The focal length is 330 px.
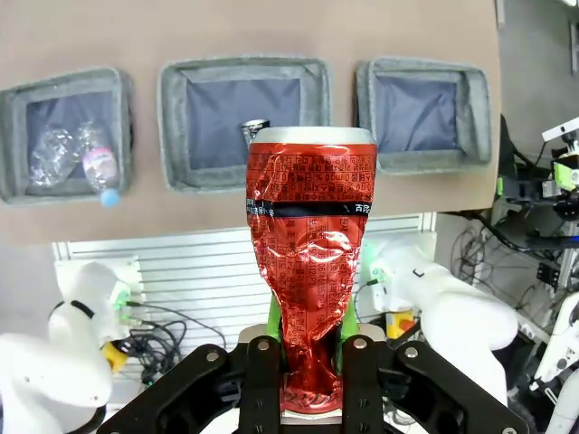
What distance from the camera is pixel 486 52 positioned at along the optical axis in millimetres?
633

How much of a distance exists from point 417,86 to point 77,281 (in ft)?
2.98

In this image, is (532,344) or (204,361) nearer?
(204,361)

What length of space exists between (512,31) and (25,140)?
95.75 inches

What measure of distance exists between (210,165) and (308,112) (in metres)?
0.21

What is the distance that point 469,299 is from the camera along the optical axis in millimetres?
567

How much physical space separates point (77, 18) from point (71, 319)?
59.0cm

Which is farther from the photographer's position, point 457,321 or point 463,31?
point 463,31

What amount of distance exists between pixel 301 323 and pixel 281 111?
0.53 metres

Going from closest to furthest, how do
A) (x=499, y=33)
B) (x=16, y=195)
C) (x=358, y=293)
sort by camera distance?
(x=16, y=195) → (x=358, y=293) → (x=499, y=33)

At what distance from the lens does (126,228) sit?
0.59m

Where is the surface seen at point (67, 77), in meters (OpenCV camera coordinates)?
(-0.389, -0.250, 0.432)

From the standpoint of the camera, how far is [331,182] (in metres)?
0.11

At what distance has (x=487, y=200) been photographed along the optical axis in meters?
0.75

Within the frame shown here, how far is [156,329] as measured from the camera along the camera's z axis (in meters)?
0.80

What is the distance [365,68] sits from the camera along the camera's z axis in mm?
545

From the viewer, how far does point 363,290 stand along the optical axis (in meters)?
0.90

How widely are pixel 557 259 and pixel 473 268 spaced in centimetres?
64.3

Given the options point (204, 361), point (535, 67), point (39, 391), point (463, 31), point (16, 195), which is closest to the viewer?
point (204, 361)

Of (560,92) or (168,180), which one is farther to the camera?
(560,92)

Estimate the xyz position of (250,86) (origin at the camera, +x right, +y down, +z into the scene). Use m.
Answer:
(-0.077, -0.247, 0.560)

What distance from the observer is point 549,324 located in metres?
2.14

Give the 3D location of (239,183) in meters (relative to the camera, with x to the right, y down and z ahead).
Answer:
(-0.099, -0.072, 0.599)
